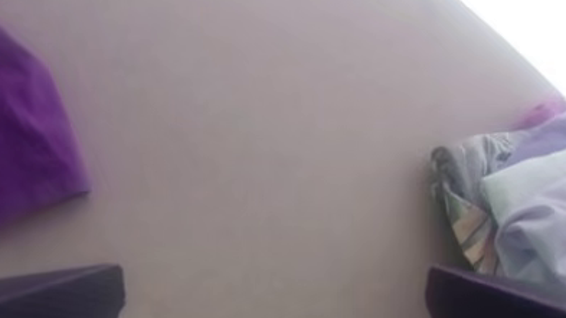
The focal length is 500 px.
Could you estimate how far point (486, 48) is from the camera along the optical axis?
469mm

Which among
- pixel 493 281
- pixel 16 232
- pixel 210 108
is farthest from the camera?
pixel 210 108

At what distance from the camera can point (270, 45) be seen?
384 millimetres

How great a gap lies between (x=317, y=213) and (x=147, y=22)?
192 millimetres

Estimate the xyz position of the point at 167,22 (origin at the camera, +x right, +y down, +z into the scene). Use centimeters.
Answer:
(-8.8, -10.4, 36.1)

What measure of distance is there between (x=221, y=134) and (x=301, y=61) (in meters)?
0.094

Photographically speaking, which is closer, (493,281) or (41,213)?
(493,281)

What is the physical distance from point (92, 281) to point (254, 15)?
330 mm

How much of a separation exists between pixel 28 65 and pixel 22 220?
0.101m

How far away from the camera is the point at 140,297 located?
0.299 meters

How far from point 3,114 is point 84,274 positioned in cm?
23.8

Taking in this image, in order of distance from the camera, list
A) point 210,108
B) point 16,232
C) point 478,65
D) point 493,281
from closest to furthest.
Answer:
point 493,281, point 16,232, point 210,108, point 478,65

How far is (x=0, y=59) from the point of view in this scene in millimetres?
281

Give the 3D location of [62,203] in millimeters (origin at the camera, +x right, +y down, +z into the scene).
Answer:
(-143, 29, 299)

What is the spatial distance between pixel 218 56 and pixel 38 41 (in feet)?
0.450

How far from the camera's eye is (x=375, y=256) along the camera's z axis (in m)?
0.361

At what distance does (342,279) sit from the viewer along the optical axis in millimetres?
348

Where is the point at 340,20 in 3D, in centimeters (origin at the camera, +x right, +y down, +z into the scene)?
(5.0, -11.9, 41.4)

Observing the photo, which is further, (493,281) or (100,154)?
(100,154)

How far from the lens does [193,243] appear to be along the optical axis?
321 millimetres

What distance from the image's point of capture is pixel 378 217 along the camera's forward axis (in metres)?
0.371

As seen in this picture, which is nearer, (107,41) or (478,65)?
(107,41)

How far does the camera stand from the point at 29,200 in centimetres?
27.4
